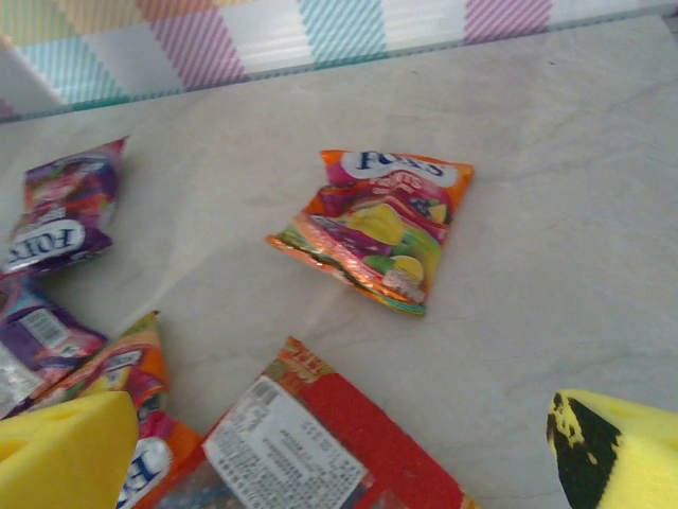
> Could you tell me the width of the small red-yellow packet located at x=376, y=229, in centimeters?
The real width of the small red-yellow packet located at x=376, y=229 is roughly 11.3 cm.
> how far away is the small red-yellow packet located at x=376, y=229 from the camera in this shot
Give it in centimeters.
The camera sees the small red-yellow packet located at x=376, y=229 at a depth of 30.1 cm.
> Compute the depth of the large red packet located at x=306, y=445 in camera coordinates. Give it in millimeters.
The distance from the camera to the large red packet located at x=306, y=445 is 249 mm.
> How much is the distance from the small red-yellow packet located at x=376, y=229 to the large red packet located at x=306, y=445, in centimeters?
The vector from the small red-yellow packet located at x=376, y=229 to the large red packet located at x=306, y=445 has a length of 15.1 cm.
